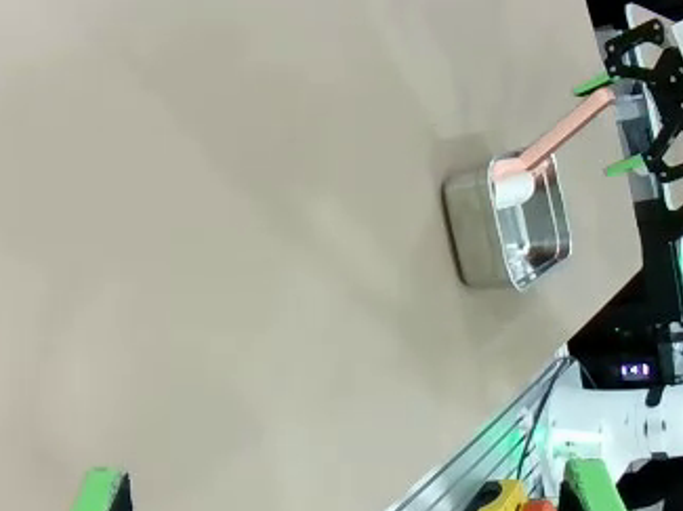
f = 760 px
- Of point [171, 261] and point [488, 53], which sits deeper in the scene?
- Point [488, 53].
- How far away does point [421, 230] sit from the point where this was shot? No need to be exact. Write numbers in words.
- Twenty-six inches.
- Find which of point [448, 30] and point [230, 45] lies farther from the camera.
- Point [448, 30].
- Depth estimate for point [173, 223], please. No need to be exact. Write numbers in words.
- Seventeen inches.
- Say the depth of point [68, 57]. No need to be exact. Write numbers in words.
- Sixteen inches.
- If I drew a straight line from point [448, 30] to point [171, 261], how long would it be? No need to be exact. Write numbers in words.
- Eighteen inches.
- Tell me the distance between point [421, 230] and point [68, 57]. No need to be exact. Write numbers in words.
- Fourteen inches.
